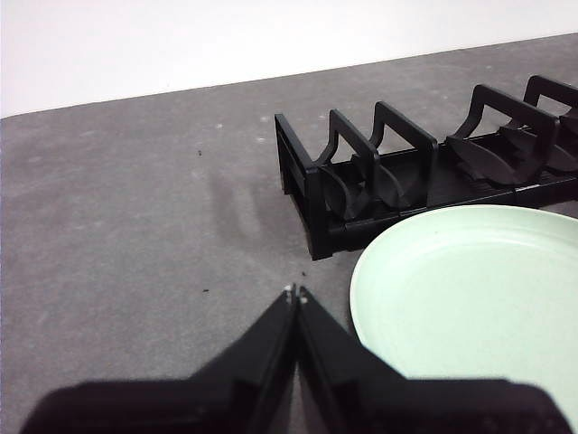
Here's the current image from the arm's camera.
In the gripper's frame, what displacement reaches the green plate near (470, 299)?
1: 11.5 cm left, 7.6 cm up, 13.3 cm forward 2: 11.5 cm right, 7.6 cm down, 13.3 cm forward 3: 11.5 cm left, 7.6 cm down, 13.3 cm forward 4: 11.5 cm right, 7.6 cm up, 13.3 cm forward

2

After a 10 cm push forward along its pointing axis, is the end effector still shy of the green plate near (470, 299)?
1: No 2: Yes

2

